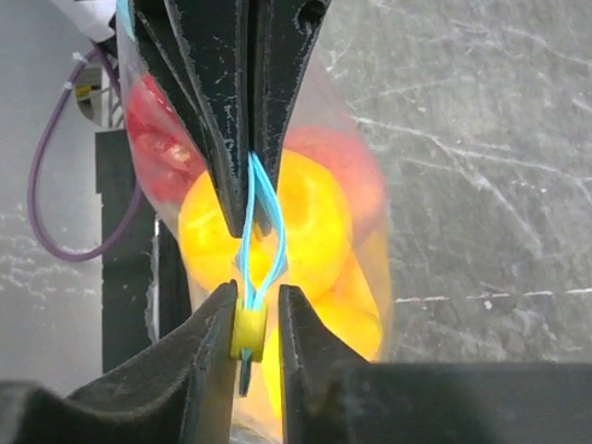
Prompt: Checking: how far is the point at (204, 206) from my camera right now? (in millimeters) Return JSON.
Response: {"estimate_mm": 217}

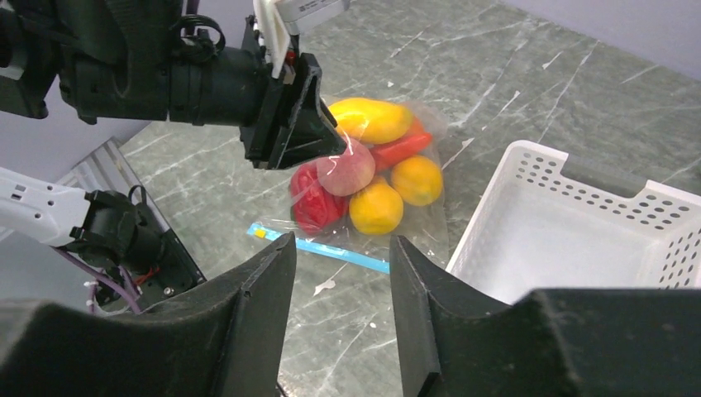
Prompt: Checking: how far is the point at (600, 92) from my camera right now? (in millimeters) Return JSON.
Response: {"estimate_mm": 535}

